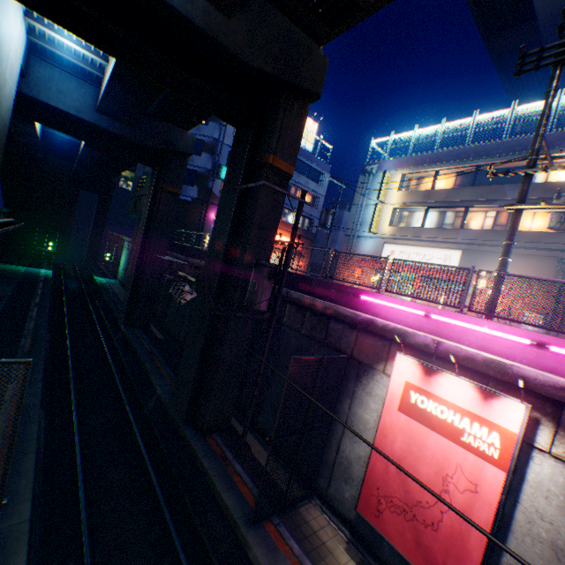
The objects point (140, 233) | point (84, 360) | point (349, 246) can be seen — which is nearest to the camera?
point (84, 360)

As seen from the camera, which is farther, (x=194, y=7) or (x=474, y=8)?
(x=474, y=8)

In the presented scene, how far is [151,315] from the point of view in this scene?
884 inches

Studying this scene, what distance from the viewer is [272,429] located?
11.4 metres

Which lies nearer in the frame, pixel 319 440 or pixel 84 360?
pixel 319 440

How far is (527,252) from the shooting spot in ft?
55.2

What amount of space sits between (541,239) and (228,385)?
19179 millimetres

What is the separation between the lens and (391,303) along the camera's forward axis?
8.74 m

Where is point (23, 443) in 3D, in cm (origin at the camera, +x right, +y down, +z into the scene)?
(-795, 495, 867)

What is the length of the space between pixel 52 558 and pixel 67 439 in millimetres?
4320

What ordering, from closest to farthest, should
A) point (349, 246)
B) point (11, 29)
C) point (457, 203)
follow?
point (11, 29) → point (457, 203) → point (349, 246)

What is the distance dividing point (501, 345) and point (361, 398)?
398cm

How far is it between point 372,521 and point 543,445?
14.2 feet

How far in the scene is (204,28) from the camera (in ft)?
26.1

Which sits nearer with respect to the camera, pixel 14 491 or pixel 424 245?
pixel 14 491

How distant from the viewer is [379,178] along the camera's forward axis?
25.6 m

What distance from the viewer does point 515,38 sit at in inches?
978

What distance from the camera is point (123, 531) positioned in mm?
8023

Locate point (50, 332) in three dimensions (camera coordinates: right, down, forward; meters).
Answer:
(-15.71, 3.38, 19.16)

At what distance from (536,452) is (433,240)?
58.8 ft

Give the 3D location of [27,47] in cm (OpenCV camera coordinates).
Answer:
(-1298, -1199, 1440)

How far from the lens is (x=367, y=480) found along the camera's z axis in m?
7.41

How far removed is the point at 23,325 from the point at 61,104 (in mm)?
13334
